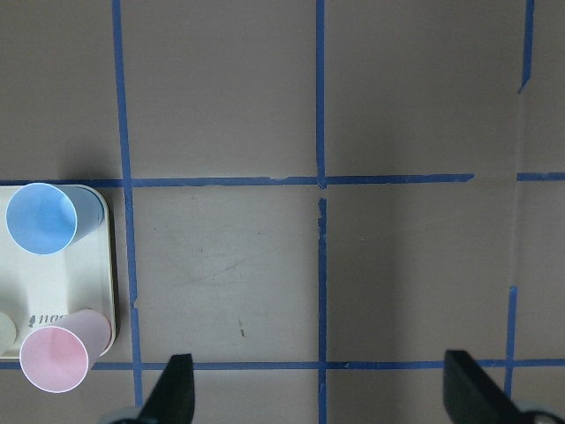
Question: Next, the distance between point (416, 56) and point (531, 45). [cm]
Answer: around 13.5 centimeters

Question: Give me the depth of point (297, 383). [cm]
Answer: around 53.5 centimeters

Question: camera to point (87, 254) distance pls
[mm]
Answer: around 514 millimeters

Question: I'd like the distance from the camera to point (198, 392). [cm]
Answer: around 53.8 centimeters

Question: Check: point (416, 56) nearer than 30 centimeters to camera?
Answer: no

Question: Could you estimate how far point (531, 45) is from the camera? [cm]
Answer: around 47.8 centimeters

